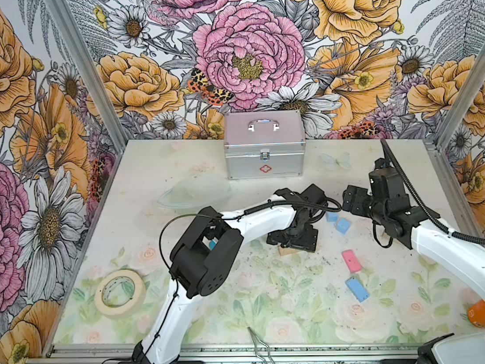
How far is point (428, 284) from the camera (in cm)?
90.0
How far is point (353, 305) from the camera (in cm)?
86.6
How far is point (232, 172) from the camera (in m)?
1.095
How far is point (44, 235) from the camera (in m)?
0.834
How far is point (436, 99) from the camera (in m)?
1.149
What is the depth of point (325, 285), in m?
0.898
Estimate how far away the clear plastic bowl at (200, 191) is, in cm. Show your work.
Endpoints: (164, 191), (236, 191)
Real size ≈ 23.6 cm
Size in pixels = 236 - 164 = 72 px
Focal length ≈ 340 px
Depth = focal length * real size / size in pixels = 340 * 23.6 / 72 = 111.4 cm
